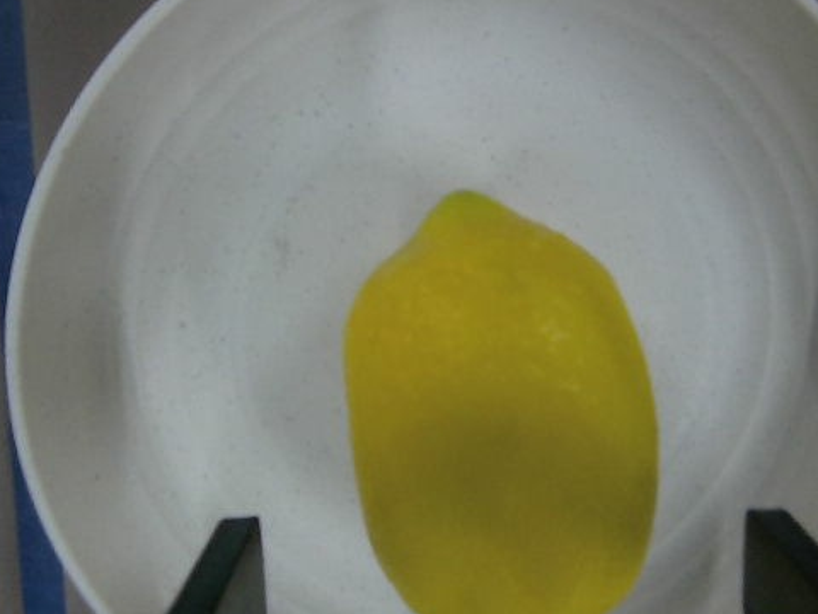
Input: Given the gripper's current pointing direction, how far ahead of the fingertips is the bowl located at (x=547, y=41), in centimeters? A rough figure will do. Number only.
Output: 3
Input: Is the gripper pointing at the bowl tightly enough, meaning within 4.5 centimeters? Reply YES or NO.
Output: NO
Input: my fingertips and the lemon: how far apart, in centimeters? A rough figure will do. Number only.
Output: 4
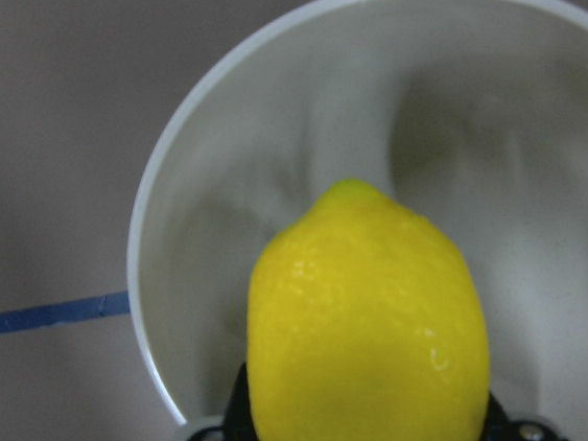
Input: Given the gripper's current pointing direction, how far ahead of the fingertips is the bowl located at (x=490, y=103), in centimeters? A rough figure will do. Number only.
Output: 4
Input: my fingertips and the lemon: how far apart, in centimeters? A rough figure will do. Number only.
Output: 4
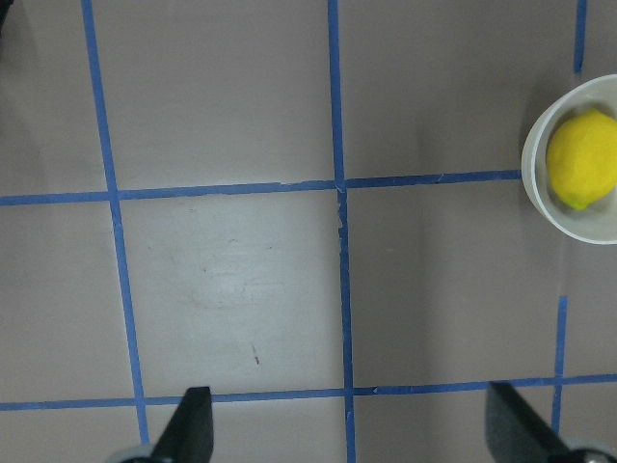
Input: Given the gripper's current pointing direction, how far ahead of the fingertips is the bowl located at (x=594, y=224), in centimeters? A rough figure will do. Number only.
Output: 29
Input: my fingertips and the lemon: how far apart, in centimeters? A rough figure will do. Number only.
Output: 37
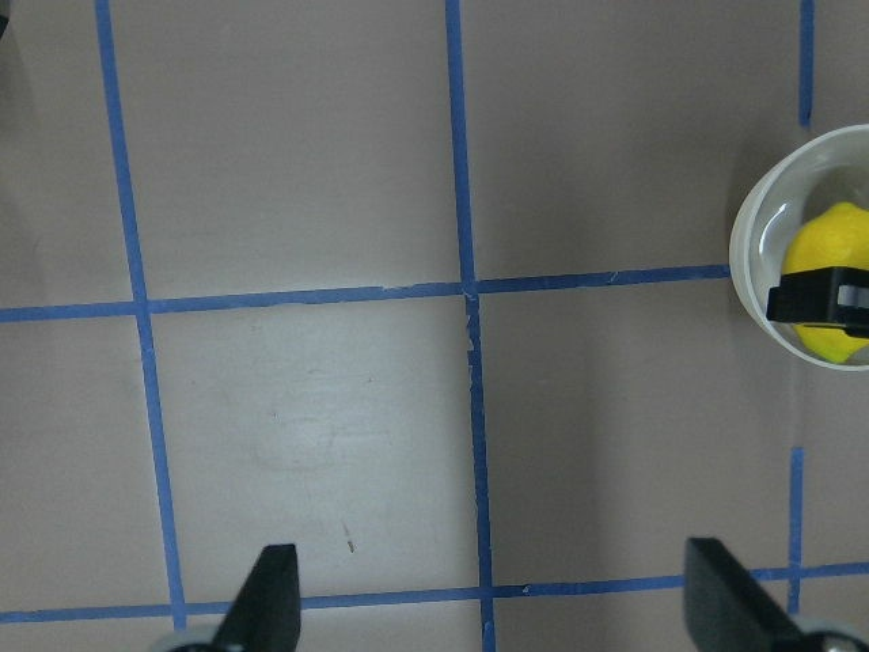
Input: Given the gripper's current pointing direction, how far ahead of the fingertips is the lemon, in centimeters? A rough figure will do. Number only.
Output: 25
